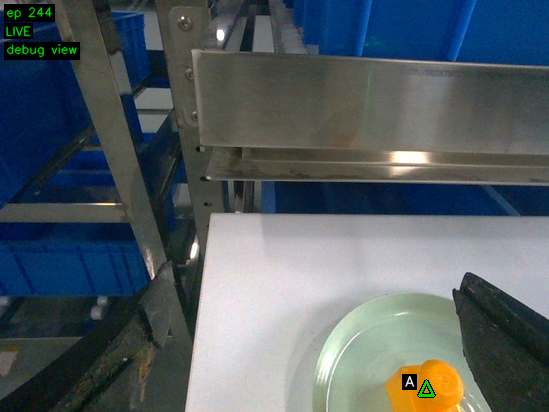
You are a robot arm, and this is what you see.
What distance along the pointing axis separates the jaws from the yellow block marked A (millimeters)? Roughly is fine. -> 44 mm.
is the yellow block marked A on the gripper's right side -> Yes.
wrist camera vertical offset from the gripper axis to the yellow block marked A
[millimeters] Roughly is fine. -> 119 mm down.
